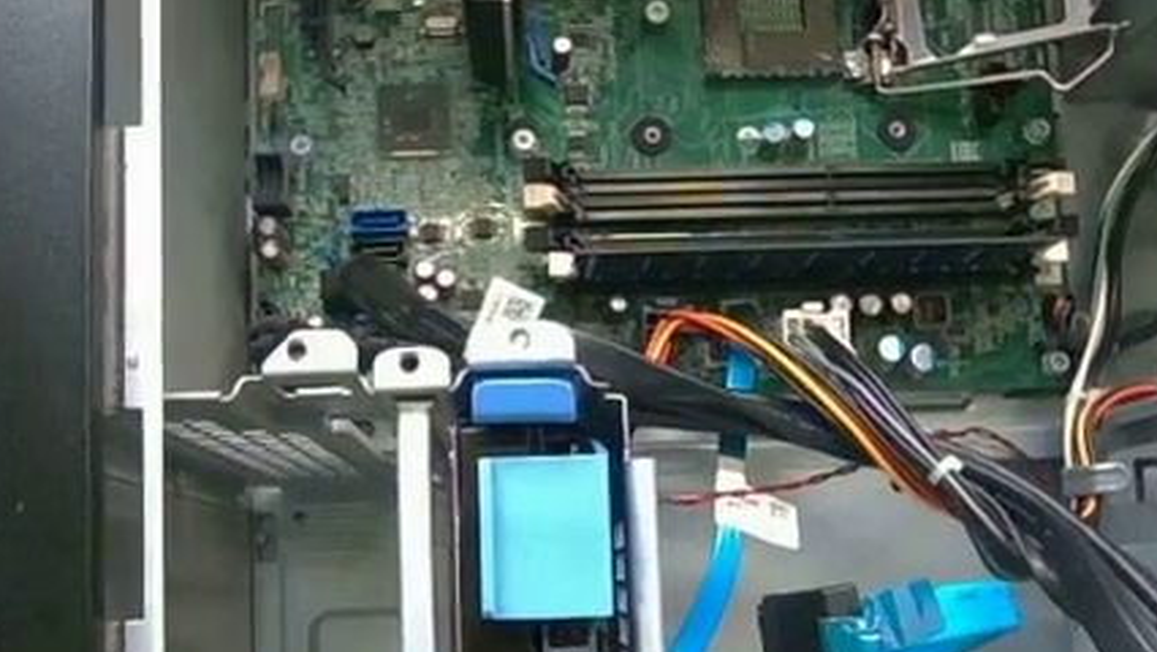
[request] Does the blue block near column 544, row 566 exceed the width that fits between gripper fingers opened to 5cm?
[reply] No.
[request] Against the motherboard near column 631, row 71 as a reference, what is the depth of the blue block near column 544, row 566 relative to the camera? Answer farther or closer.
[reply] closer
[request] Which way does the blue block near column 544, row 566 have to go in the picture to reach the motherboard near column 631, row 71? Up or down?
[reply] up
